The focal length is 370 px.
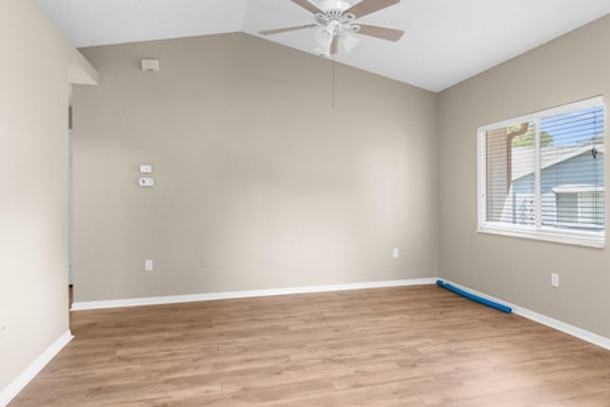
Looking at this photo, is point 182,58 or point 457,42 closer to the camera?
point 457,42

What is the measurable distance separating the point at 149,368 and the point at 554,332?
3.39 m

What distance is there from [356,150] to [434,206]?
140 cm

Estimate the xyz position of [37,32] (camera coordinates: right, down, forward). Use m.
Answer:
(-1.97, -1.28, 2.77)

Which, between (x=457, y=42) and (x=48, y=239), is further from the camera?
(x=457, y=42)

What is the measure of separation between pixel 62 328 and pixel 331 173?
3.21 m

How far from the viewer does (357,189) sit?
4.92 meters

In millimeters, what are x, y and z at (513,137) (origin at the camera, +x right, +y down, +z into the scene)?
(2342, -744, 4015)

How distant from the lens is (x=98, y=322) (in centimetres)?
380

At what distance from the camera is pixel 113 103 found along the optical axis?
424 centimetres

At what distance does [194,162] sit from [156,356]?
224 cm

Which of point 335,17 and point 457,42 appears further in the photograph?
point 457,42

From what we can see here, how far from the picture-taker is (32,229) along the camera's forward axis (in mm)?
2705

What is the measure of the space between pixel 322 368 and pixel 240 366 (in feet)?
1.95

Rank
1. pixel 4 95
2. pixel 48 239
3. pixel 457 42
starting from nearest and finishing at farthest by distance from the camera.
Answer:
pixel 4 95, pixel 48 239, pixel 457 42

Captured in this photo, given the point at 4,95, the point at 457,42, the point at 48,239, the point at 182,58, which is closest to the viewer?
the point at 4,95

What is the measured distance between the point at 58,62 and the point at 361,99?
11.0 ft

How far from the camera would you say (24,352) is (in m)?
2.60

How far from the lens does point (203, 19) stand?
398cm

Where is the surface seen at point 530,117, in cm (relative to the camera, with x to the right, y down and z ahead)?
(234, -89, 369)

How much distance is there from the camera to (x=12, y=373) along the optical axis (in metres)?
2.44

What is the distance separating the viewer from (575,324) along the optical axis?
3206 millimetres

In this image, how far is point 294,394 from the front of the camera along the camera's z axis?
7.74 ft
